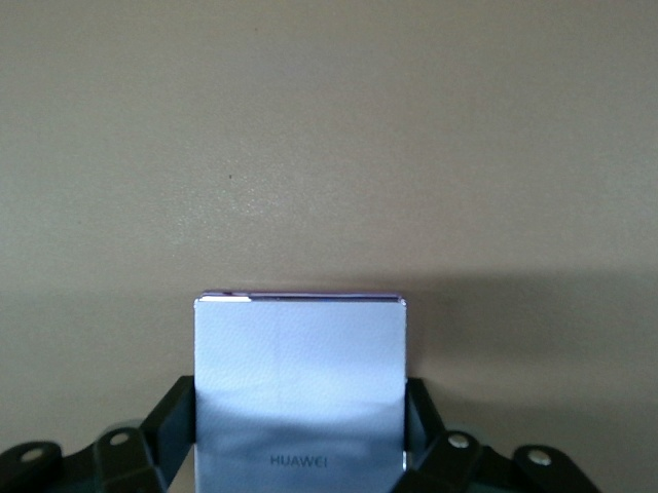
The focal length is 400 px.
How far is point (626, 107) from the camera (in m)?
0.143
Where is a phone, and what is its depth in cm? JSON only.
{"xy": [300, 374], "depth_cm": 13.9}
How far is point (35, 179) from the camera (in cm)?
16.7
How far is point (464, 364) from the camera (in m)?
0.147
